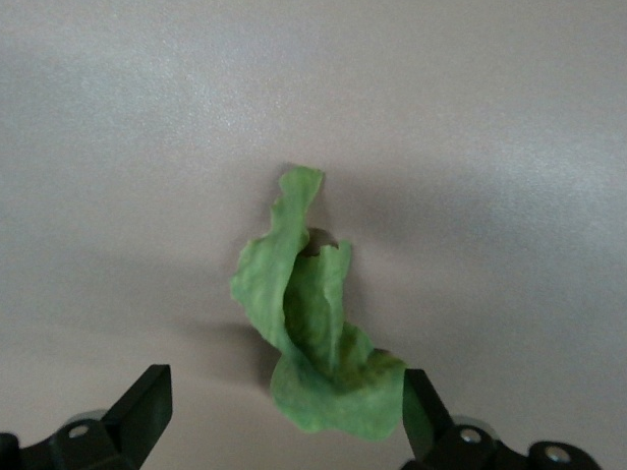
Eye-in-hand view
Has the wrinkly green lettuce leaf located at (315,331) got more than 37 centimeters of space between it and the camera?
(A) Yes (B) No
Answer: B
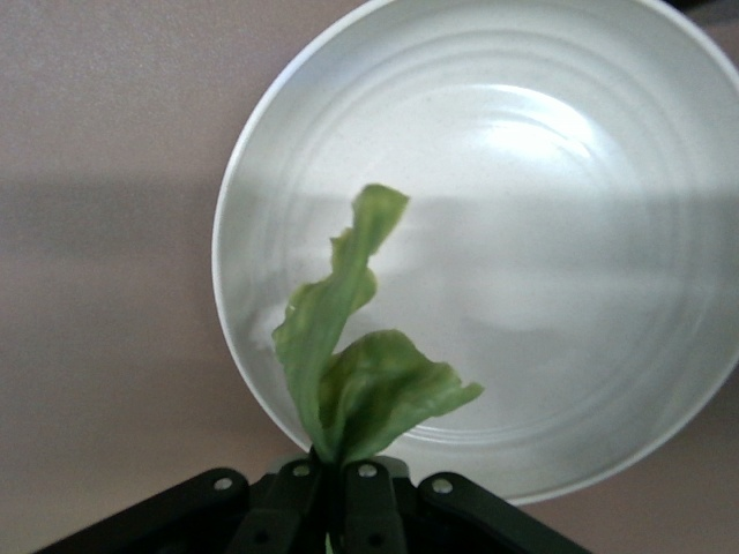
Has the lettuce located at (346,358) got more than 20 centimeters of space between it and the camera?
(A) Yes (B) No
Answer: B
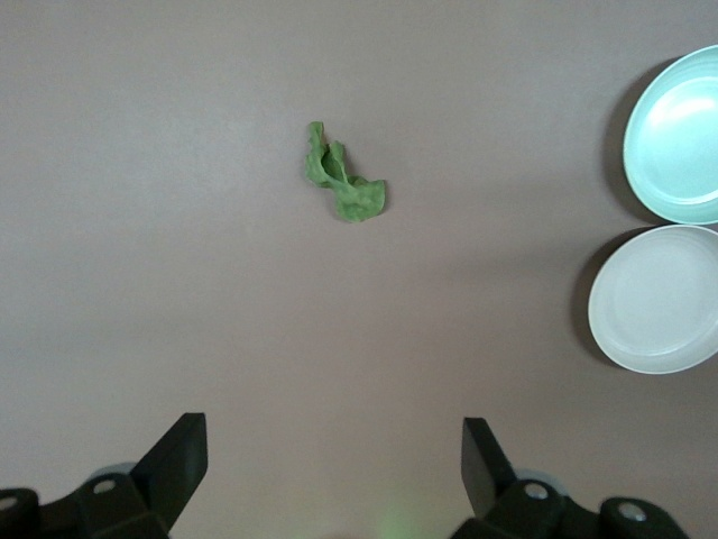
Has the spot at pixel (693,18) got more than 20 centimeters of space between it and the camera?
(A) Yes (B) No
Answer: A
